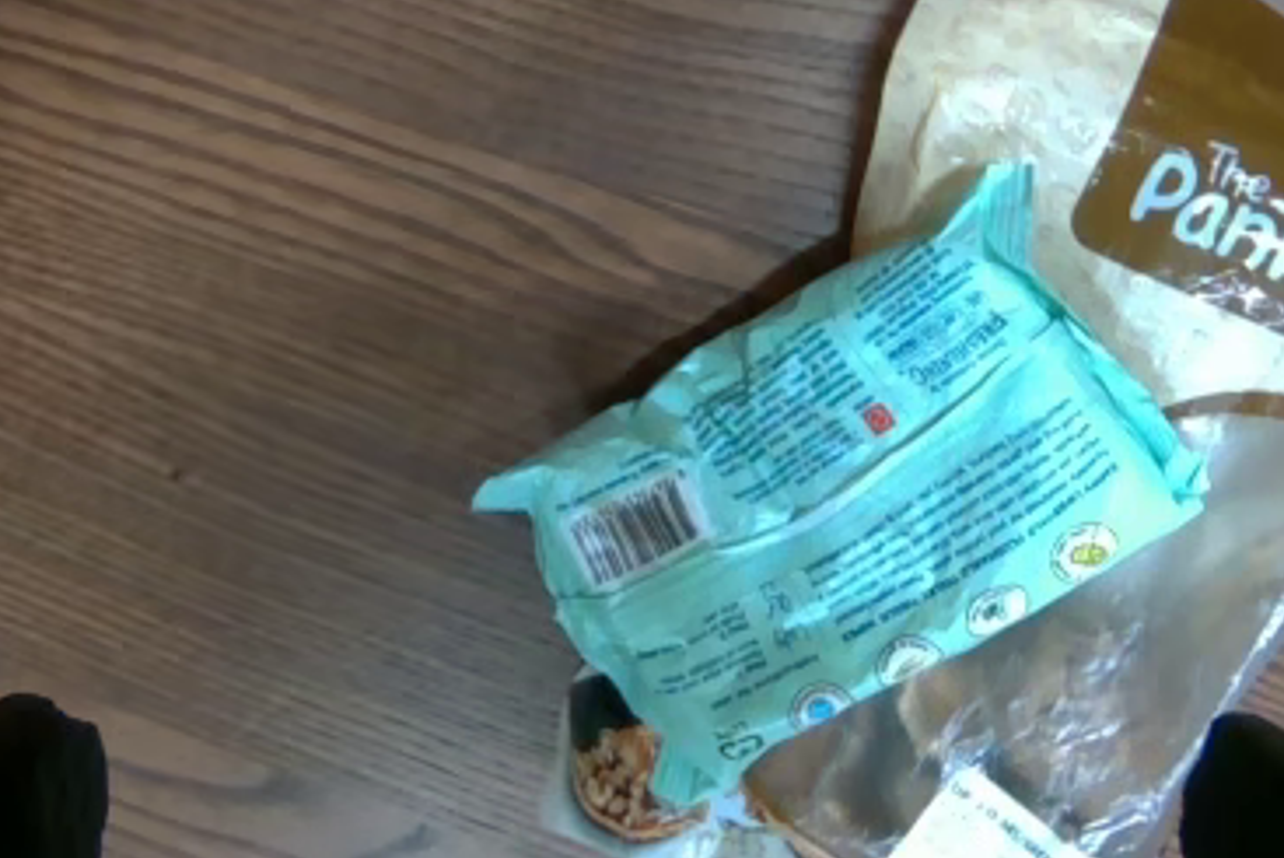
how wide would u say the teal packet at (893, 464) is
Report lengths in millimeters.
72
